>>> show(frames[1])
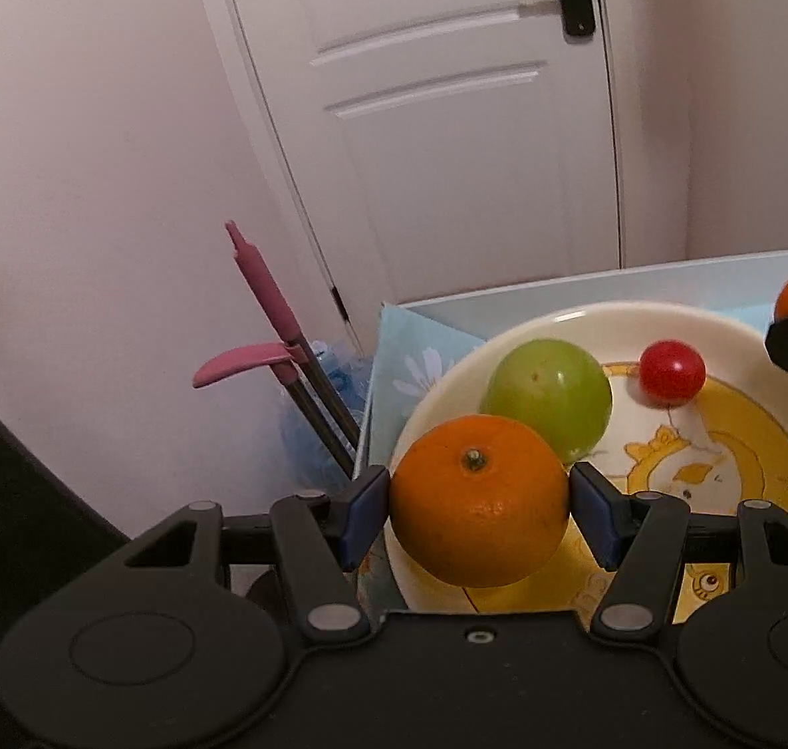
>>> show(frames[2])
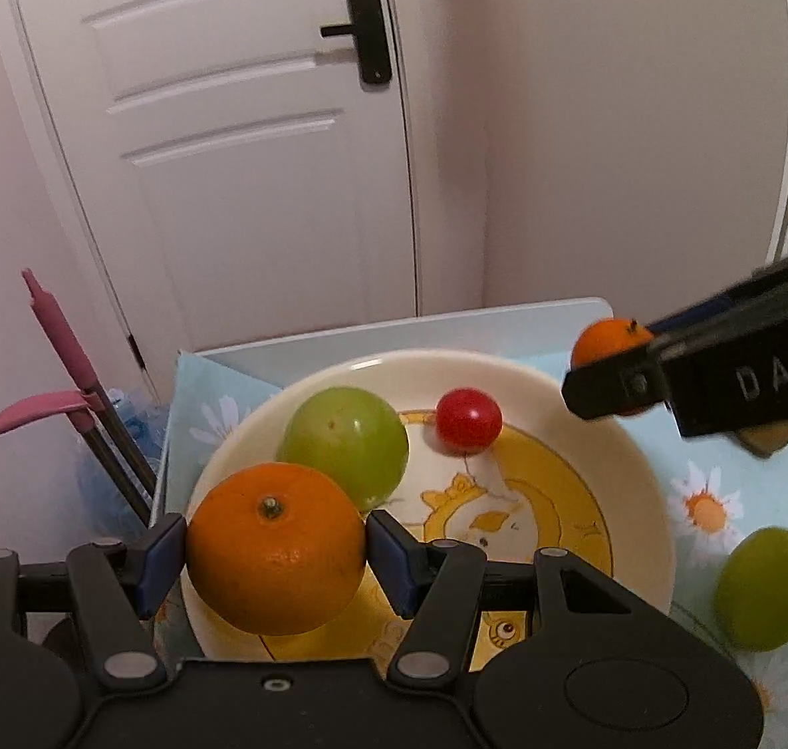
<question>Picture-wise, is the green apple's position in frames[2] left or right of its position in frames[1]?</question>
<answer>Left.</answer>
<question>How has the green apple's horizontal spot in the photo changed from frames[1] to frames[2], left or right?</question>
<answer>Left.</answer>
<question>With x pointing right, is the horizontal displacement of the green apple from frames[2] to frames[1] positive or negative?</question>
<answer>Positive.</answer>
